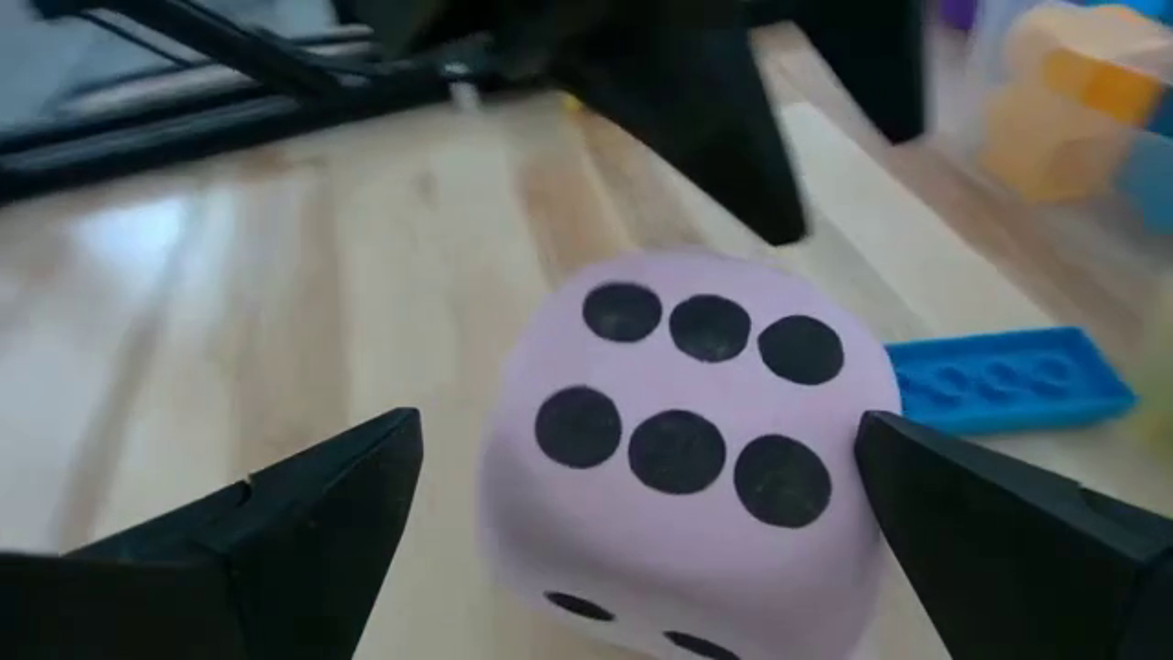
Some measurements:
Estimate the camera-relative 3D coordinates of the pink die. Units: inches. Axes: x right, y down, z forward. -> (0.6, 1.3, 4.0)
